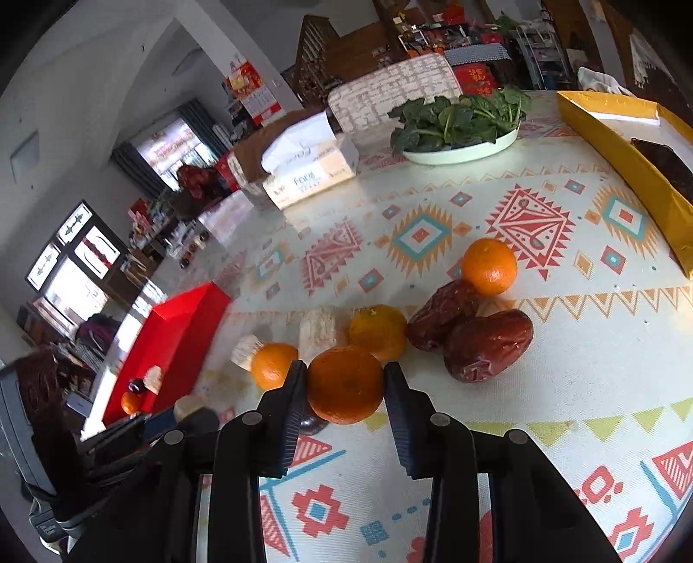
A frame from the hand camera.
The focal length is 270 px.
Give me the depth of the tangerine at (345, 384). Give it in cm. 10.6
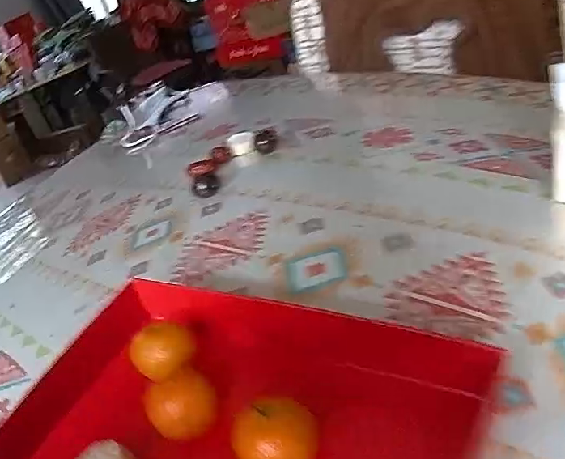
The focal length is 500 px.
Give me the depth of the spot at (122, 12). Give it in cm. 331.3
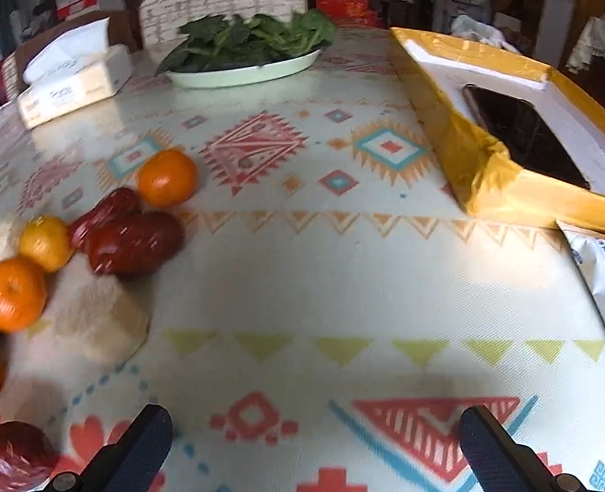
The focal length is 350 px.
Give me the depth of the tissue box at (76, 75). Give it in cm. 31.1
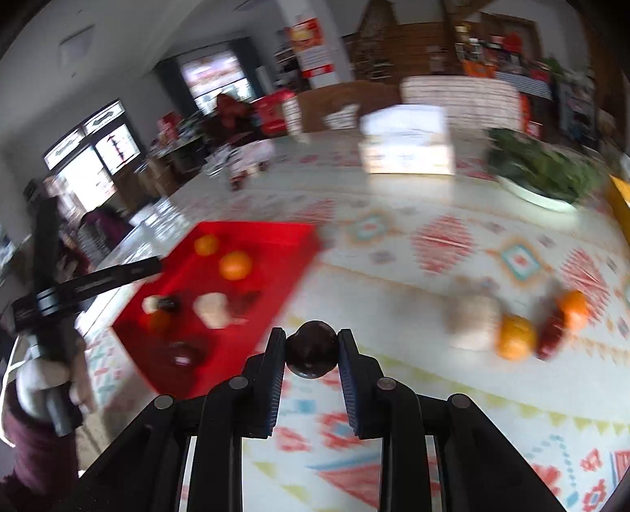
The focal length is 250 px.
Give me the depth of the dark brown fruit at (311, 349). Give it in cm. 10.9
